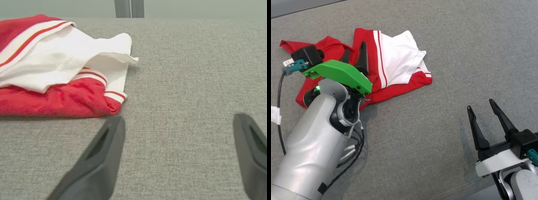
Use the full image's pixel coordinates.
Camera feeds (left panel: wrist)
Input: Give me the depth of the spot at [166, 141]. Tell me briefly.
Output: Measured from the camera, the spot at [166, 141] is 21.0 centimeters away.
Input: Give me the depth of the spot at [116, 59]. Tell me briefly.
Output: Measured from the camera, the spot at [116, 59] is 27.8 centimeters away.
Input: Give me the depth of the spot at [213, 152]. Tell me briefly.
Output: Measured from the camera, the spot at [213, 152] is 19.9 centimeters away.
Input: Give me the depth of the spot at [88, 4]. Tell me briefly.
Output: Measured from the camera, the spot at [88, 4] is 70.9 centimeters away.
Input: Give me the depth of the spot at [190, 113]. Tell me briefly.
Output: Measured from the camera, the spot at [190, 113] is 23.2 centimeters away.
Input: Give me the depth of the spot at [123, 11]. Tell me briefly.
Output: Measured from the camera, the spot at [123, 11] is 71.5 centimeters away.
